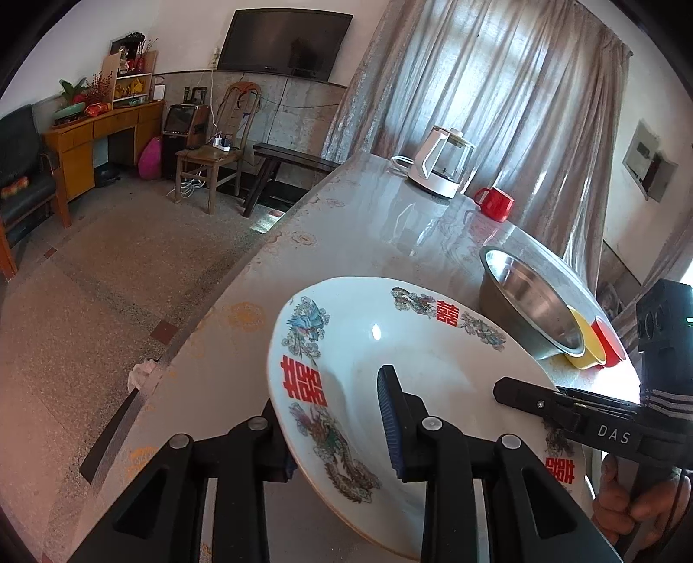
Please tell me the depth of the point at (321, 142) as seen from the camera. Report lengths in inches.
=> 67.8 inches.
How far away from the viewer does the point at (350, 416) sit? Report lengths in inches.
=> 4.8 inches.
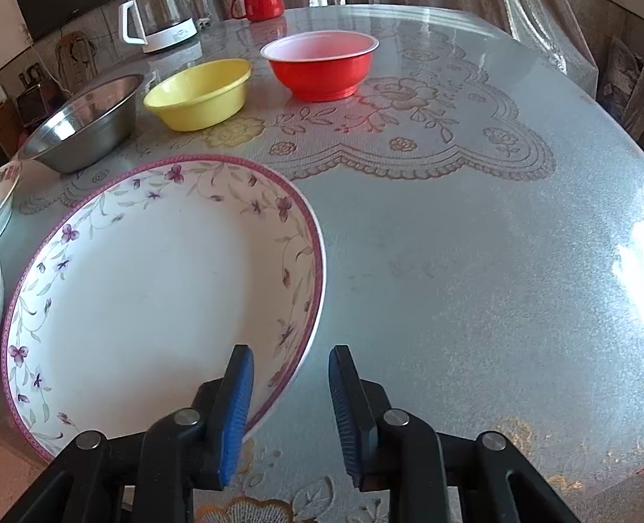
Please tell me the depth of the point at (230, 131) as seen from the camera. Report lengths in inches.
=> 11.1 inches.
How far away from the viewer does the point at (160, 357) sit? Report lengths in inches.
=> 5.8 inches.
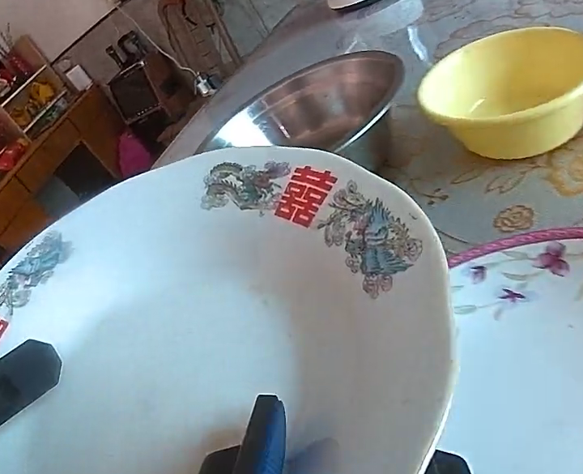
Please tell me the depth of the point at (426, 343) as seen from the camera. Report lengths in inches.
=> 4.1 inches.
How far away from the viewer does the point at (316, 459) sit? Report lengths in inches.
=> 4.3 inches.
